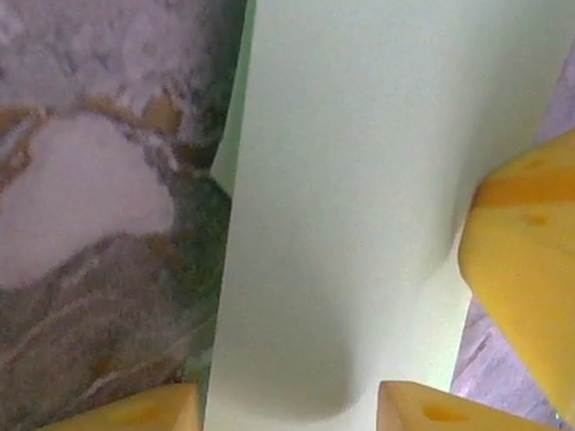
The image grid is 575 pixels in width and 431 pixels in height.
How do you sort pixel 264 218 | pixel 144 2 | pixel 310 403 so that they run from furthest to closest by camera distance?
pixel 310 403, pixel 264 218, pixel 144 2

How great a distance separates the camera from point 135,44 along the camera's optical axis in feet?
0.202

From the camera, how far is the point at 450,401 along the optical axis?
82 millimetres

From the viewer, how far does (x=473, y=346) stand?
0.599ft

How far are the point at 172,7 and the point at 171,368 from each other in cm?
5.0

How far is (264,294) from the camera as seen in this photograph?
9.3cm

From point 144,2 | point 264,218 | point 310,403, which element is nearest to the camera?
point 144,2

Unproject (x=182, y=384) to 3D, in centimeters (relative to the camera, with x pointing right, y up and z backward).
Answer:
(-1.5, -2.4, -8.9)

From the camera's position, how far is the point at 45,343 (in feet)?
0.230

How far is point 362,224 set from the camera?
10.2cm

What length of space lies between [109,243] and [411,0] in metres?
0.054

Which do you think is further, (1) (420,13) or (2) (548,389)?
(2) (548,389)

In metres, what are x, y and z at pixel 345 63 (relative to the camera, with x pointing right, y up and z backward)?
(0.008, 0.021, -0.084)

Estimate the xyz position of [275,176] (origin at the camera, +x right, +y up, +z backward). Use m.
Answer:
(-0.002, 0.005, -0.084)

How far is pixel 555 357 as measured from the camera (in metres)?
0.110

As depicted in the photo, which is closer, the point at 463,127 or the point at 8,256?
the point at 8,256

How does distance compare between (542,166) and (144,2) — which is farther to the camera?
(542,166)

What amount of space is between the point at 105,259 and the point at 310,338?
0.146 ft

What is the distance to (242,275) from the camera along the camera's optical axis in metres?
0.089

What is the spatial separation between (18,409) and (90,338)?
0.011m

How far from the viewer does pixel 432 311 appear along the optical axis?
13.7 centimetres

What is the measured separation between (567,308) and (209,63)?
0.244ft
